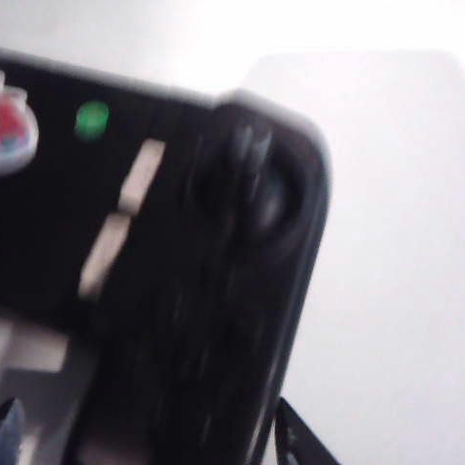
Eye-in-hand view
**For alignment with the controller located at [145, 222], what lateral step should the arm take? Roughly is fine. Tell me briefly.**
2 millimetres left or so.

**remaining TCP advance to the controller located at [145, 222]? Roughly is fine. Tell me briefly.**
Around 32 millimetres to go.

